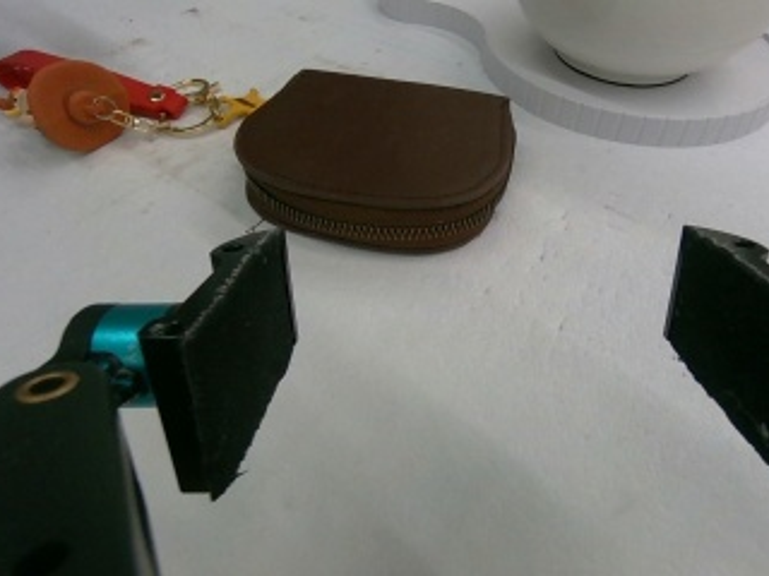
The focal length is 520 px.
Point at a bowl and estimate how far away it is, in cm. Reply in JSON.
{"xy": [635, 42], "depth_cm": 22.5}
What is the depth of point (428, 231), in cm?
18.4
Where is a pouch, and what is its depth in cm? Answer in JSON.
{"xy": [378, 157], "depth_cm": 19.2}
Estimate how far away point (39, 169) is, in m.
0.227
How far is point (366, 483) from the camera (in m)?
0.139
